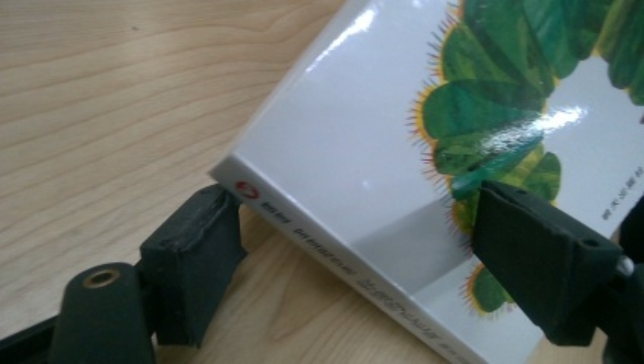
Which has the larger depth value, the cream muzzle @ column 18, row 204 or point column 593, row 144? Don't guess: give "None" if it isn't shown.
None
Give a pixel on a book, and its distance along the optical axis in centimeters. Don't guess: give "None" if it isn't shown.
column 365, row 137, 8.2 centimeters
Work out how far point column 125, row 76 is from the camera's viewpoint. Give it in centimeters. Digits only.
13.5
